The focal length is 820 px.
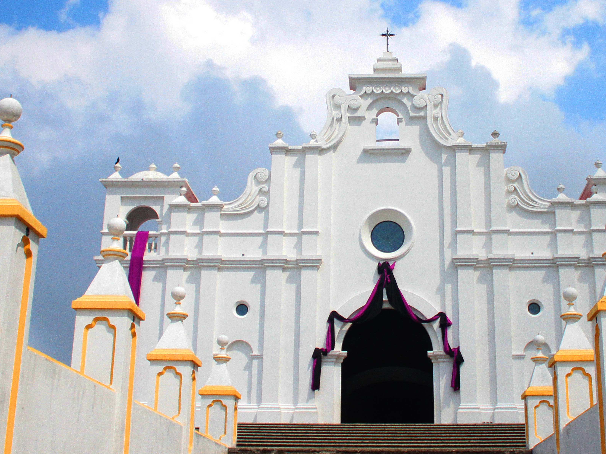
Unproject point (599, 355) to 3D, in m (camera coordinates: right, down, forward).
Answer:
(3.16, 1.38, 8.67)

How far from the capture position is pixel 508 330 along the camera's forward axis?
2251 centimetres

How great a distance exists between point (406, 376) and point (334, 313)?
596 centimetres

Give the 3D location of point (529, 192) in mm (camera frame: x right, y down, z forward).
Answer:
(6639, -1000, 23751)

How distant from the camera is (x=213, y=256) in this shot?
23857 mm

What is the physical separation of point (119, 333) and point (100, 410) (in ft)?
3.34

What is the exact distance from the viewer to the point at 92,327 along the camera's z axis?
9320 mm

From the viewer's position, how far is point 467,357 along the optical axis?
881 inches

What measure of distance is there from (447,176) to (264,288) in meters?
6.25

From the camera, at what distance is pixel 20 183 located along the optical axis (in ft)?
22.2

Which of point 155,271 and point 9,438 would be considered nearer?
point 9,438

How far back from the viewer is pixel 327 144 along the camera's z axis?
80.6 feet

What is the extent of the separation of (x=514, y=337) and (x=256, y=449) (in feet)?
31.2

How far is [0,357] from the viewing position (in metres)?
6.17

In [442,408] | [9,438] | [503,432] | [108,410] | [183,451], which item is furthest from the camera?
[442,408]

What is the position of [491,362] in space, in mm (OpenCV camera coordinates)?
(5145, 3691, 22368)

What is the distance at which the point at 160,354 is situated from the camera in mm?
12517

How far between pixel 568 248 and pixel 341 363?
7.31 metres

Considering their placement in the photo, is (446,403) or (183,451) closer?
(183,451)

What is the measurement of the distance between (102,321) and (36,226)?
274 centimetres

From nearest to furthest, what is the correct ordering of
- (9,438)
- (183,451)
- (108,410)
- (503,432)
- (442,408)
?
(9,438)
(108,410)
(183,451)
(503,432)
(442,408)

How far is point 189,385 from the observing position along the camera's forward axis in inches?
502

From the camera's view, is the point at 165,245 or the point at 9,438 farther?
the point at 165,245
